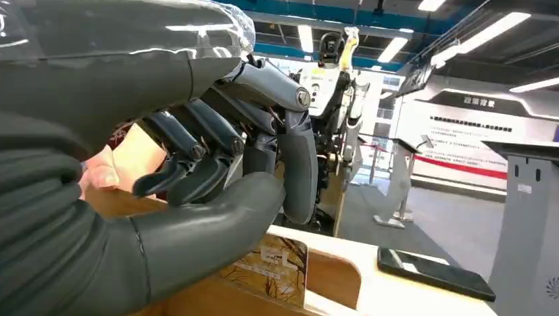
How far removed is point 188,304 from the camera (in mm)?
129

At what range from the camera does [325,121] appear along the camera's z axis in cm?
195.0

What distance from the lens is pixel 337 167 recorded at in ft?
6.931

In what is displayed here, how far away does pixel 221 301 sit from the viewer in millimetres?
124

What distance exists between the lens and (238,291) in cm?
12.0

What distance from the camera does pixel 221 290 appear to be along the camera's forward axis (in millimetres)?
123

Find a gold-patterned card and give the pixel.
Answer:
(270, 269)

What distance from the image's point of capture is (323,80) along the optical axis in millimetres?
1795
